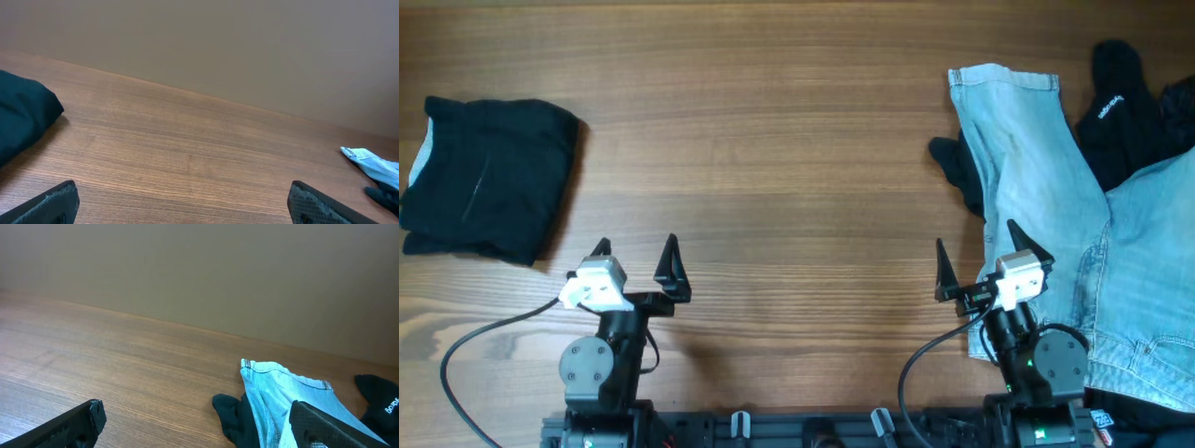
1. Does reaching the folded garment located at <4, 121> mean moving the hand left or right?
left
2. What forward distance along the gripper's pointing direction separates the fingertips from the folded garment located at <4, 121>, in meters? A rough figure will do.
0.18
